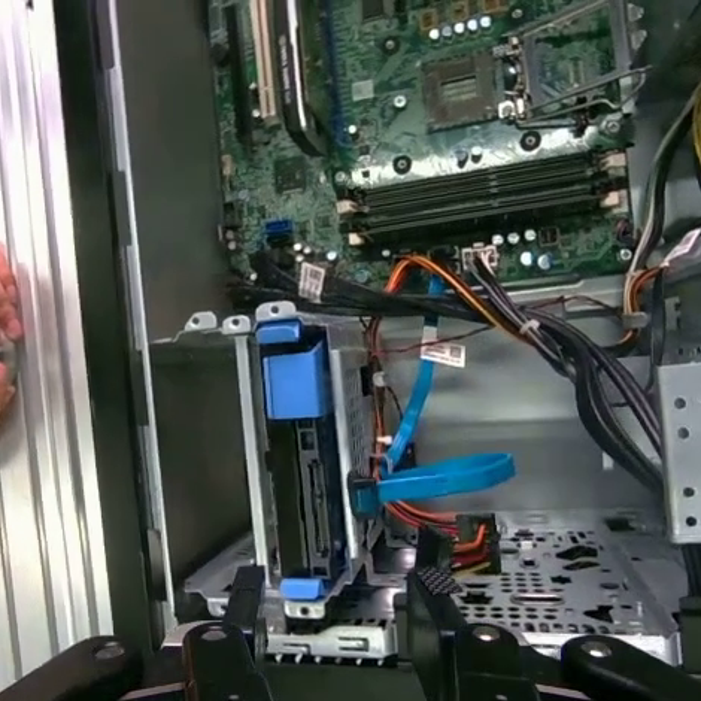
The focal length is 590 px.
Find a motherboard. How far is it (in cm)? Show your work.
Pixel: (451, 133)
Edges: (219, 143), (628, 143)
Size in the image = 628 - 219 = 409 px
Actual size ≈ 25.1 cm
Depth = focal length × actual size / size in the image = 590 × 25.1 / 409 = 36.2 cm
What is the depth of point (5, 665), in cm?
49.1
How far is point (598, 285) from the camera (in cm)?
34.3
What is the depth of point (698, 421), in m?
0.197
